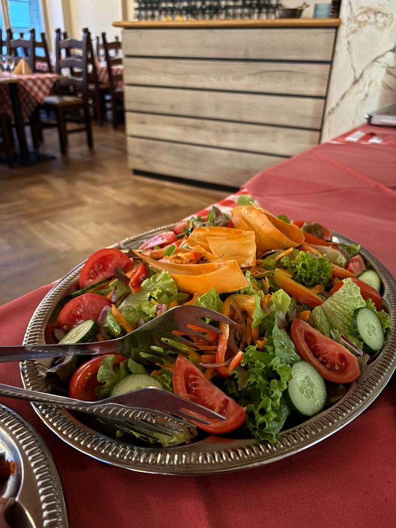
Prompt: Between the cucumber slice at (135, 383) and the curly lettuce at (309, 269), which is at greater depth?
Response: The more distant is the curly lettuce.

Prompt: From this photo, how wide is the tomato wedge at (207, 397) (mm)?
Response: Roughly 35 mm.

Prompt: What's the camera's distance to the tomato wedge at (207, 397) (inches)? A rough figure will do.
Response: Depth: 19 in.

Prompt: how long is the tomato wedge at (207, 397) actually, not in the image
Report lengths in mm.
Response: Roughly 75 mm at its longest.

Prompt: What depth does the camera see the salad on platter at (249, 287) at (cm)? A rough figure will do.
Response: I'd say 57 cm.

